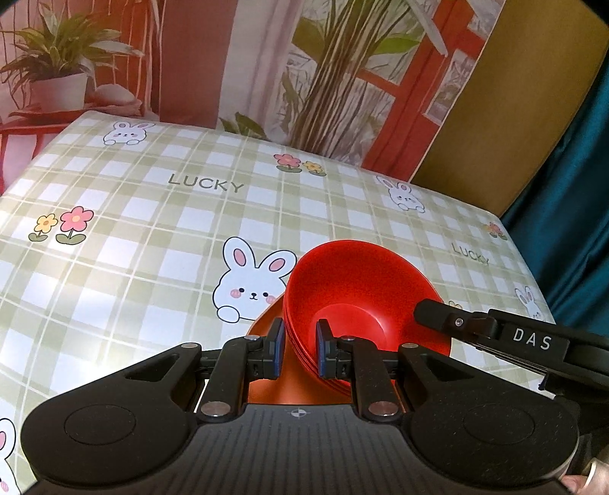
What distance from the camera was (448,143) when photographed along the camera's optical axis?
441 millimetres

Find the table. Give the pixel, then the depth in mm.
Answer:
[160,213], 264 mm

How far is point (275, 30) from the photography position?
307mm

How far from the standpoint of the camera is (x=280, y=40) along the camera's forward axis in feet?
1.05

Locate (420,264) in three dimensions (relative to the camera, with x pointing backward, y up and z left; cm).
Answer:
(-33.3, -0.8, -15.4)

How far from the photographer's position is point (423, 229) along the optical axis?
385mm

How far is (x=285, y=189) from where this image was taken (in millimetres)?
346

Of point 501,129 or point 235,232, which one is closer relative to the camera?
point 235,232

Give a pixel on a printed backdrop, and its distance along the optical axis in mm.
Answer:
(236, 57), 341 mm

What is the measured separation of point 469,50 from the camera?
29.6 centimetres

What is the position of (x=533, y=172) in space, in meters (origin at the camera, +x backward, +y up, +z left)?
(-0.459, 0.194, -0.536)

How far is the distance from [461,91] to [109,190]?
0.53 metres

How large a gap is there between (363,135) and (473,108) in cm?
21.4

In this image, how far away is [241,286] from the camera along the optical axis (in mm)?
241

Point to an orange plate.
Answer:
(267, 324)

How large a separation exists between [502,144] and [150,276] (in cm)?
61.5

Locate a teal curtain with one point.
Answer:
(571, 198)

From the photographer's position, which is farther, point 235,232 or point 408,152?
point 408,152

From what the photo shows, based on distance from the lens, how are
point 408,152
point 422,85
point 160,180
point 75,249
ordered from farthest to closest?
point 408,152 → point 422,85 → point 160,180 → point 75,249

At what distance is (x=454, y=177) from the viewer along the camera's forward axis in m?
0.50

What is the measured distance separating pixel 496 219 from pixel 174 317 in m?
0.64
